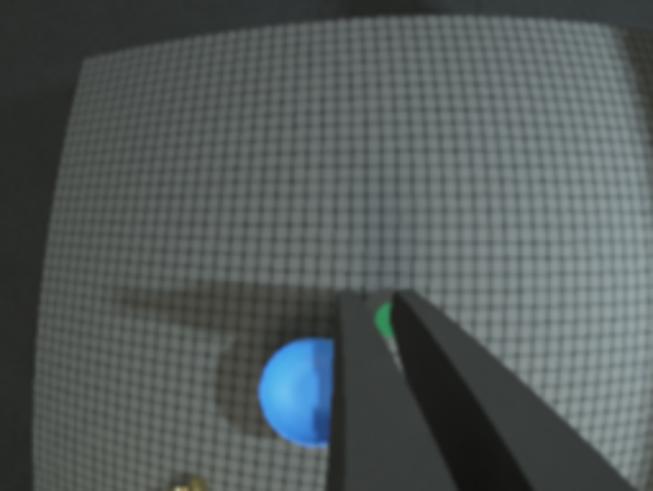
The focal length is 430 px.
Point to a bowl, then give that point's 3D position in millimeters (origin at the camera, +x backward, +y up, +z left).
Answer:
(300, 392), at (-556, -197, 29)

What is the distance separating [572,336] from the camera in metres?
0.521

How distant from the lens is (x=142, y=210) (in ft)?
2.082

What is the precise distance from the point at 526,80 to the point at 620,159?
189 millimetres

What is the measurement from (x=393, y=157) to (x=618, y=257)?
1.190 ft

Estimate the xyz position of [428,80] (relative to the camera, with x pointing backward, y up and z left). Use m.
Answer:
(-0.602, 0.240, -0.160)

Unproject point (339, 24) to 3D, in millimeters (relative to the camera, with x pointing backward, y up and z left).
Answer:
(-637, 355, -32)

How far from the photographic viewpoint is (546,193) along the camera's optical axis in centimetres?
55.4

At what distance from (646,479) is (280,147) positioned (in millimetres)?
764

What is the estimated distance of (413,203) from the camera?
0.579m

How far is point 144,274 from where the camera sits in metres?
0.617

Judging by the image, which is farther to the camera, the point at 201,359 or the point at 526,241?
the point at 201,359

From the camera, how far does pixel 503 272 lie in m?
0.548

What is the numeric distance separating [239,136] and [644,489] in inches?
32.97

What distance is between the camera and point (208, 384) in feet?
1.895

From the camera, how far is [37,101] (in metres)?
1.551
